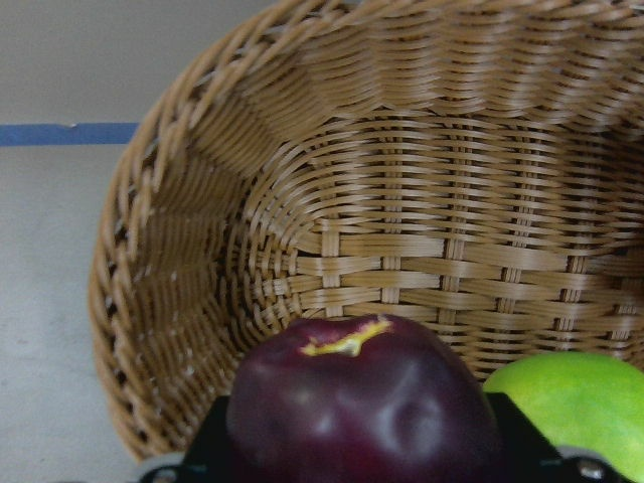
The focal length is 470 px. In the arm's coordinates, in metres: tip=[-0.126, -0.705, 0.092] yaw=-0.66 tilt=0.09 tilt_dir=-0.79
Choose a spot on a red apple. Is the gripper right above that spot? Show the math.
Red apple: at (358, 399)
Spot straight below the gripper: (335, 337)
Error right in the picture ~ -0.005 m, after correcting for the viewing angle (in raw pixels, the point is right of the landing spot)
Error up in the picture ~ 0.021 m, after correcting for the viewing angle (in raw pixels, the point is below the landing spot)
Picture right, in the arm's axes = (cos(yaw), sin(yaw)) = (cos(-0.66), sin(-0.66)) = (0.790, -0.613)
Picture up, in the arm's axes = (-sin(yaw), cos(yaw)) = (0.613, 0.790)
Move = error right * picture right + error up * picture up = -0.005 * (0.790, -0.613) + 0.021 * (0.613, 0.790) = (0.009, 0.020) m
New position = tip + move = (-0.126, -0.705) + (0.009, 0.020) = (-0.117, -0.685) m
Distance to move = sqrt(0.009**2 + 0.020**2) = 0.022 m
Lined up (within 0.02 m)? 0.022 >= 0.02, so no
